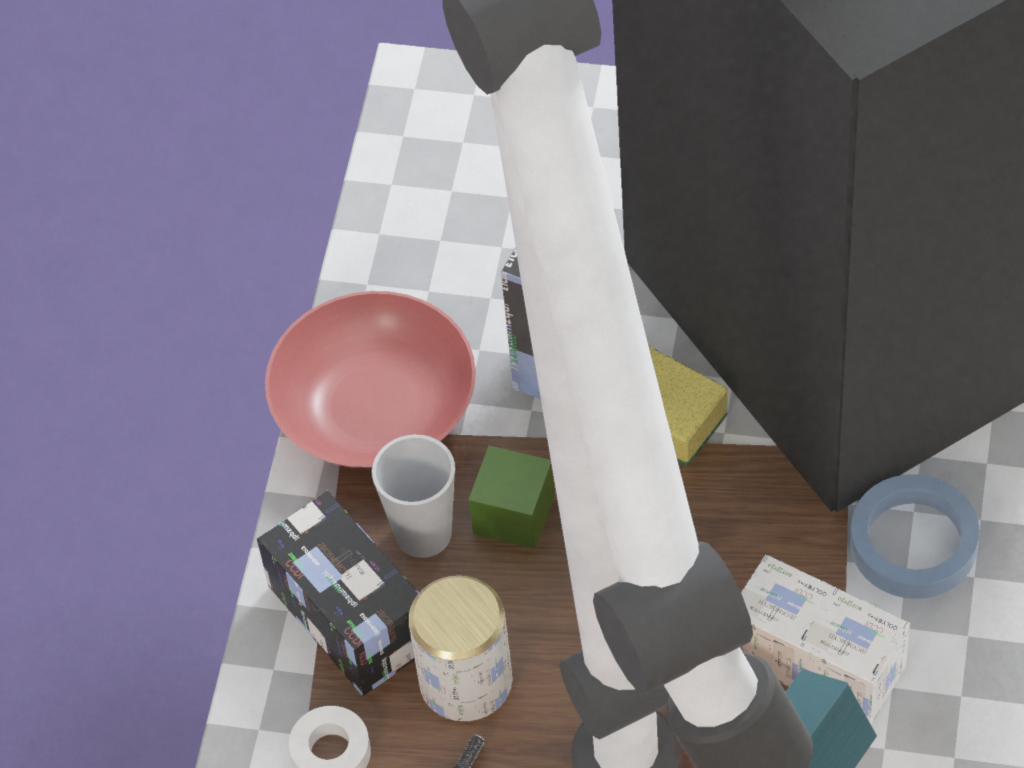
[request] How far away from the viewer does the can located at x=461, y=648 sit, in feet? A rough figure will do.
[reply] 8
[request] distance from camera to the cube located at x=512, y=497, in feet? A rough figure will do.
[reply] 8
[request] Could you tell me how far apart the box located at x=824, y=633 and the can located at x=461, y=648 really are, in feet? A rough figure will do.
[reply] 1
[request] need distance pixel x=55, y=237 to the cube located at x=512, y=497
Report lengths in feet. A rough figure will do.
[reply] 4
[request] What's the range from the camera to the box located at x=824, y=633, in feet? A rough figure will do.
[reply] 8
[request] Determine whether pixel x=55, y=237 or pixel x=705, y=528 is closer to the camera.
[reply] pixel x=705, y=528
